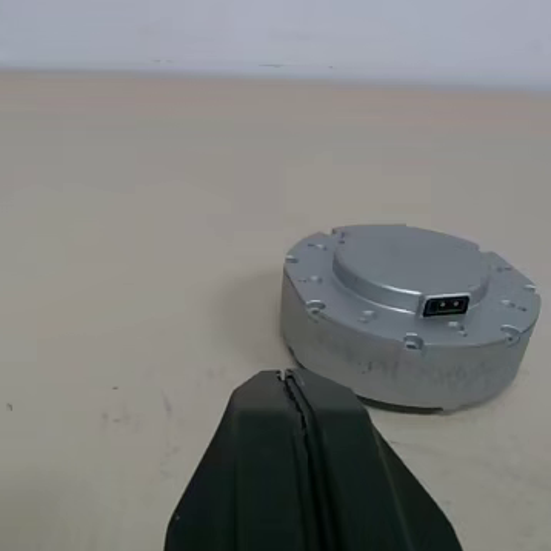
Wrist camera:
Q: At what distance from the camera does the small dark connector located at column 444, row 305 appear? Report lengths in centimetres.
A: 19.1cm.
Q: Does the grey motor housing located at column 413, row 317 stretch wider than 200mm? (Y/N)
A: N.
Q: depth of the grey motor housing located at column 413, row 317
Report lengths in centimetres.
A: 19.2cm.
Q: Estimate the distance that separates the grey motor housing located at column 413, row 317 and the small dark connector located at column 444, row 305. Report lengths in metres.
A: 0.010m.
